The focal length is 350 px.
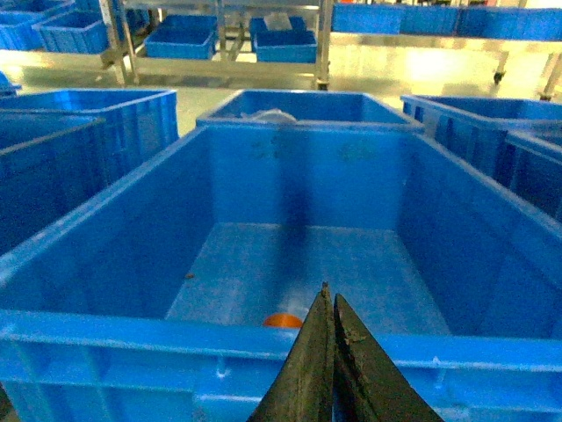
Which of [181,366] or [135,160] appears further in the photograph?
[135,160]

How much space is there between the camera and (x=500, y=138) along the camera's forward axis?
54.7 centimetres

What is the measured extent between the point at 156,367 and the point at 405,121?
565mm

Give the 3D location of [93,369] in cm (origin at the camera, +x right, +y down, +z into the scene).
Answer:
(-7.5, 5.8, 13.5)

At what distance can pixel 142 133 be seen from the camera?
0.75 m

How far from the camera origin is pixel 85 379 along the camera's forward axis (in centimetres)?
14.1

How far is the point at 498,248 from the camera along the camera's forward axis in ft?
0.92

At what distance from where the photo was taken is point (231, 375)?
0.436 ft

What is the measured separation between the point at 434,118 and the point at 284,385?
2.597 feet

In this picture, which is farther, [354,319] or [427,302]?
[427,302]

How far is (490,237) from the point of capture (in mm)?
294

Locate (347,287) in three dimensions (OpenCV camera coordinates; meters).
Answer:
(0.074, 0.085, 0.439)

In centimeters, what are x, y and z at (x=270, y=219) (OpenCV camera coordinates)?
(-2.8, 0.1, 56.6)

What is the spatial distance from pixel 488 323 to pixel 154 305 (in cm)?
29.7

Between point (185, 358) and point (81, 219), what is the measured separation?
0.13 metres

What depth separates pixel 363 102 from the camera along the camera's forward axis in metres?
0.91

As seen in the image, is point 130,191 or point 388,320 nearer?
point 130,191

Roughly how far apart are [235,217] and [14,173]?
286mm

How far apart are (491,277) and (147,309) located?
0.30m

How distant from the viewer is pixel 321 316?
85mm

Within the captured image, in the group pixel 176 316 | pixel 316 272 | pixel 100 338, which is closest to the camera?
pixel 100 338

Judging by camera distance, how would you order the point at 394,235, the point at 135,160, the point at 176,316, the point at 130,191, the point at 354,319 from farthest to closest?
1. the point at 135,160
2. the point at 394,235
3. the point at 176,316
4. the point at 130,191
5. the point at 354,319

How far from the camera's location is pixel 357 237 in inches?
21.46
